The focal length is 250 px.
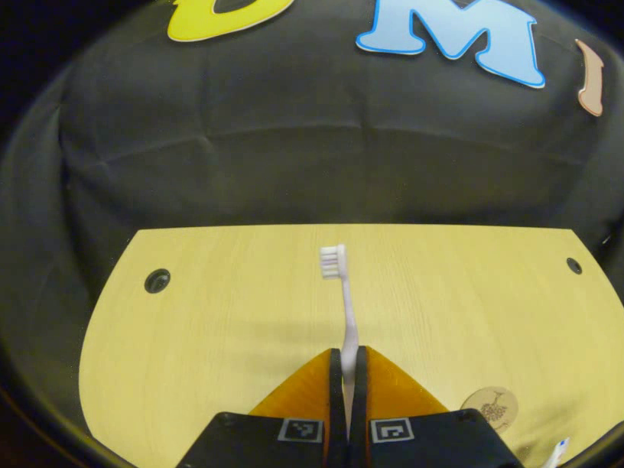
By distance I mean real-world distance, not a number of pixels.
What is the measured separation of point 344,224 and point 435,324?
0.966ft

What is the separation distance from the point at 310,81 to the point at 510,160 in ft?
1.538

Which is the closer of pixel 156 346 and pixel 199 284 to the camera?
pixel 156 346

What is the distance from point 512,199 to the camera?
46.2 cm

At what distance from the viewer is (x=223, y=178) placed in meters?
0.492

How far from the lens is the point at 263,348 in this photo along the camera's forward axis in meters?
0.290

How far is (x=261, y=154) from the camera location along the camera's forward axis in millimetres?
462

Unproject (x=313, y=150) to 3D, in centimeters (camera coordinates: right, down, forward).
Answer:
(0.0, -18.7, 45.6)

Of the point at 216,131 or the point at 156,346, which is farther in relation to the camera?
the point at 216,131

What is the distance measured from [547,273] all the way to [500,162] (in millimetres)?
310

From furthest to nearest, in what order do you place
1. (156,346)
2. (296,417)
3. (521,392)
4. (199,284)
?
1. (199,284)
2. (156,346)
3. (521,392)
4. (296,417)

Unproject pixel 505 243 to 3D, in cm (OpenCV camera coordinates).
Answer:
(44.0, 1.7, 43.4)

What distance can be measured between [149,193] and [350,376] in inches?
24.55

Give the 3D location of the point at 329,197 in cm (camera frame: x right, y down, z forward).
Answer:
(3.7, -8.8, 51.4)

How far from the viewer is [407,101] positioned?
1.233 ft

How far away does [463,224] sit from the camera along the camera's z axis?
1.723 feet

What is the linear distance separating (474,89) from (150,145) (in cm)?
68.5

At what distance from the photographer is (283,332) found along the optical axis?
0.311 m

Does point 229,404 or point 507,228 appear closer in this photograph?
point 229,404

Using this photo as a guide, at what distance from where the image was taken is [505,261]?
15.36 inches

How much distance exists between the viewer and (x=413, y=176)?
463 mm

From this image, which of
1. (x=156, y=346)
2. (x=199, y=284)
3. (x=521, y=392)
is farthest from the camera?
(x=199, y=284)

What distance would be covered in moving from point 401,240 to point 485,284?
0.190 meters
